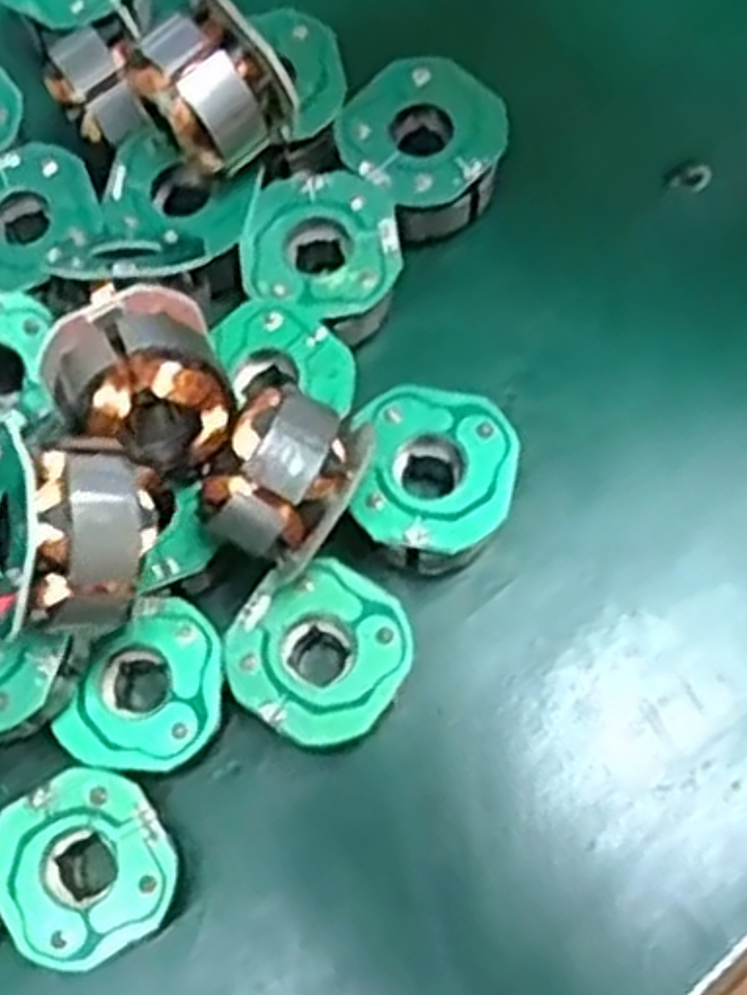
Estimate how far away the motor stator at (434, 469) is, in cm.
23.8
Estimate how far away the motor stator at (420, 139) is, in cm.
26.0
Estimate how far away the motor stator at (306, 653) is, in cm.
23.1
